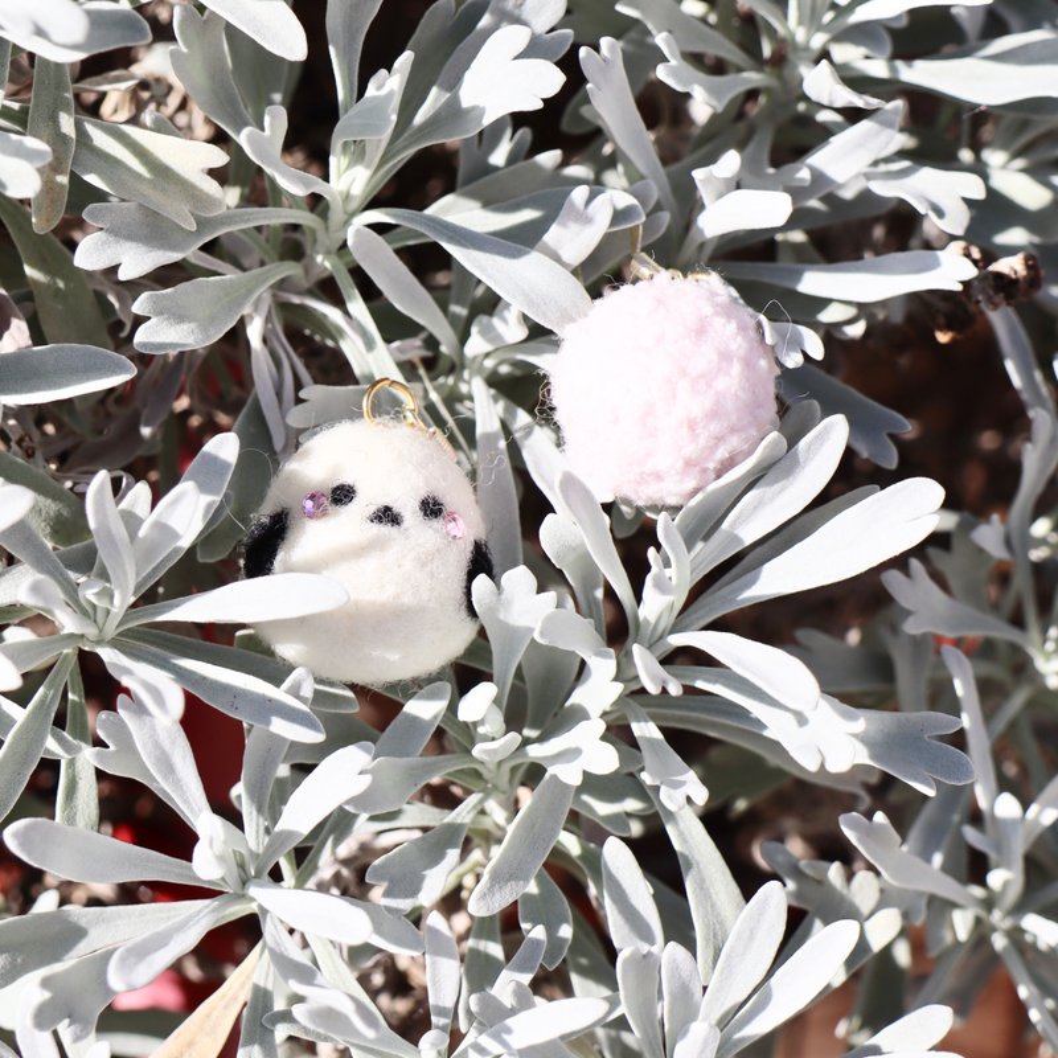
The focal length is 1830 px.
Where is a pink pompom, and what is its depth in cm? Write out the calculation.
Position in the image: (661, 389)
Endpoints: (590, 484), (735, 294)
Size in the image = √((735 − 590)² + (484 − 294)²) = 239 px
Actual size ≈ 3.0 cm
Distance from the camera = focal length × actual size ÷ size in the image = 1830 × 3.0 ÷ 239 = 23.0 cm
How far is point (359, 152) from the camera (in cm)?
25.1
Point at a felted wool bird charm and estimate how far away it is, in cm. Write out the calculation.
Position in the image: (373, 546)
Endpoints: (368, 390), (378, 681)
Size in the image = √((378 − 368)² + (681 − 390)²) = 291 px
Actual size ≈ 3.7 cm
Distance from the camera = focal length × actual size ÷ size in the image = 1830 × 3.7 ÷ 291 = 23.3 cm
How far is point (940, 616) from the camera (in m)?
0.282
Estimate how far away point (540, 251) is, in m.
0.242
